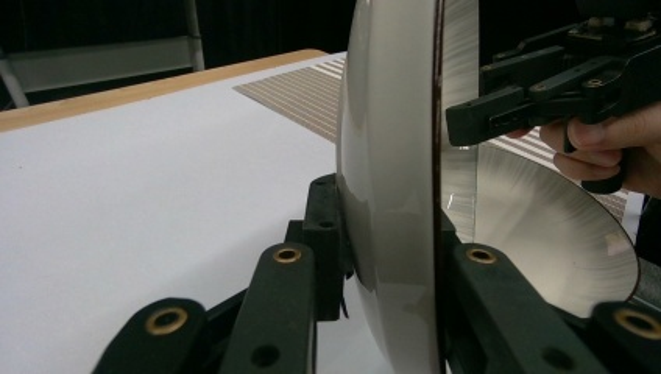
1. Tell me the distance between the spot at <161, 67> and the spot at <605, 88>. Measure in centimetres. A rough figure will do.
Approximately 180 centimetres.
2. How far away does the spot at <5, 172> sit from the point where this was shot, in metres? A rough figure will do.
Approximately 0.28 metres.
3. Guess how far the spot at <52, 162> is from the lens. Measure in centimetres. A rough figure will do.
Approximately 30 centimetres.
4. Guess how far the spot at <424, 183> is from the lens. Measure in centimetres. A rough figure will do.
Approximately 6 centimetres.
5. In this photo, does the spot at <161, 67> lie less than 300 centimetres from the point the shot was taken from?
Yes.
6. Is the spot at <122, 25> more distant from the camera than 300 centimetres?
No.
